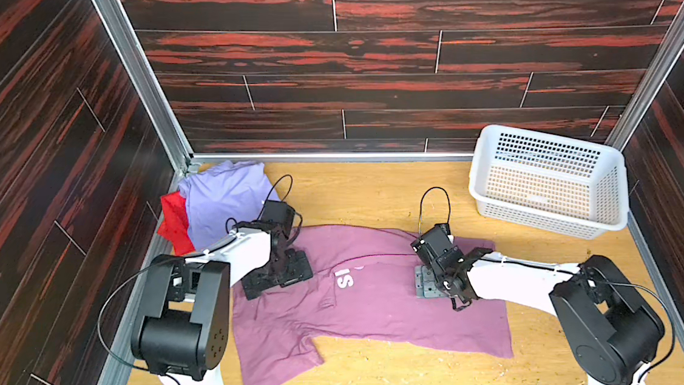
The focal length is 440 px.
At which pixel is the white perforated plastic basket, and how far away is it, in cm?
(559, 184), 115.9 cm
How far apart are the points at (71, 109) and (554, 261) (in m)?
1.038
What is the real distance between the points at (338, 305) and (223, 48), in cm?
62.2
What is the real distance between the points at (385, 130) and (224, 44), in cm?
43.9
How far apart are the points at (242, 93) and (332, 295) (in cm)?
53.7
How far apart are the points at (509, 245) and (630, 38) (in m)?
0.530
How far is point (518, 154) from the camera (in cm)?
118.2
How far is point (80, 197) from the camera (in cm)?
84.1
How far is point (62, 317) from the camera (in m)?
0.794
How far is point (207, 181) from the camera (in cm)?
108.0
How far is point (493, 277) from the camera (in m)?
0.647
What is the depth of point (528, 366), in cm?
87.3
